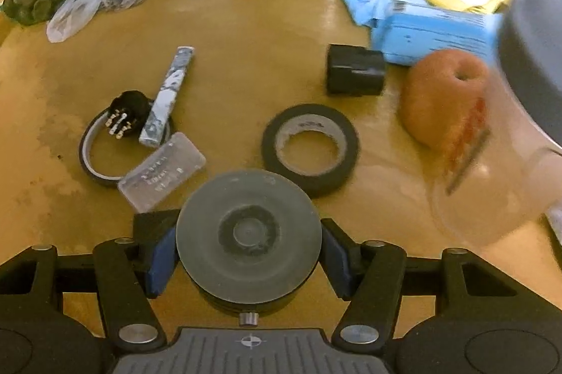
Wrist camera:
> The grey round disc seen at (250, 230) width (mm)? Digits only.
48
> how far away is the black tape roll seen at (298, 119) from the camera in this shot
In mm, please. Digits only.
289
